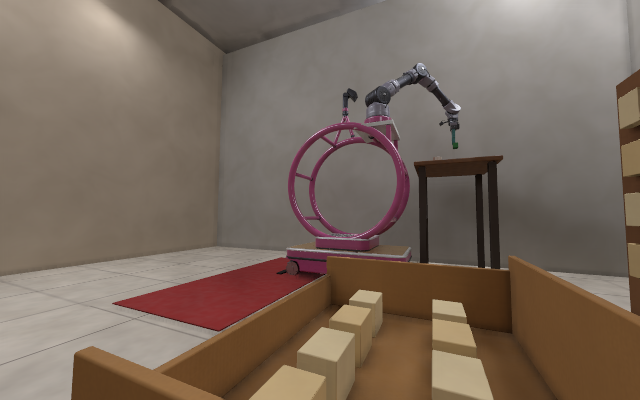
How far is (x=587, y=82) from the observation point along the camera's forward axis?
74.28 inches

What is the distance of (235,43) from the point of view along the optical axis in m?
3.397

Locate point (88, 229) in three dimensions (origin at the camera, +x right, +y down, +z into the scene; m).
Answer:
(-1.907, 0.243, 2.074)

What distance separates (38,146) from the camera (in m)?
1.819

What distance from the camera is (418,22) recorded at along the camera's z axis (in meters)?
2.415

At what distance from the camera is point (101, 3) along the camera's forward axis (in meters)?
2.186

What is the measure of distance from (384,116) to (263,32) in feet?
8.303

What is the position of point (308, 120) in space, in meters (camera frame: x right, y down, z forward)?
(-0.130, -0.899, 2.846)

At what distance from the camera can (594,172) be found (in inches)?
72.50

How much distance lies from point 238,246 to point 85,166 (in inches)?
65.02

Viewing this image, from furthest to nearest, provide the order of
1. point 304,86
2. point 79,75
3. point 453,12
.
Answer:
point 304,86 → point 453,12 → point 79,75

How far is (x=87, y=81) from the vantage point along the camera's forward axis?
2.086 meters

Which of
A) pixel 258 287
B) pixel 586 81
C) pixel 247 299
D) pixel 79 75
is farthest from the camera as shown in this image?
pixel 79 75

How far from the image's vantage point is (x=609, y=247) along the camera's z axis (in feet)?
5.860

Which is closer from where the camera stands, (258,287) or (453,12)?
(258,287)

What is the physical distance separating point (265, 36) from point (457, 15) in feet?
7.311

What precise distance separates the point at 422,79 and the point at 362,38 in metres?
1.190

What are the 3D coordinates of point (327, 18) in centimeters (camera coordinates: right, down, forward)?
(8.8, -213.0, 295.4)

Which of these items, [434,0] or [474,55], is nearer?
[474,55]

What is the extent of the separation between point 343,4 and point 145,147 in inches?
101.51

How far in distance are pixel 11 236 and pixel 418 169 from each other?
278.4cm

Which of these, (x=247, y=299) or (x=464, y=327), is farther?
(x=247, y=299)

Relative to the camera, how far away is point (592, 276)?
1.764 m
